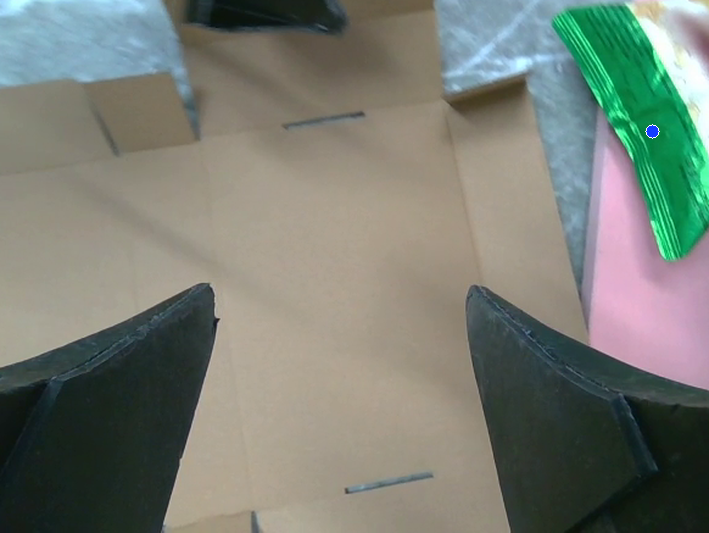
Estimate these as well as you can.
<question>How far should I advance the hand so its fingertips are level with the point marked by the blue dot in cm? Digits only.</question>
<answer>15.8</answer>
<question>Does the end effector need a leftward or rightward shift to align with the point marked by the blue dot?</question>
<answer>right</answer>
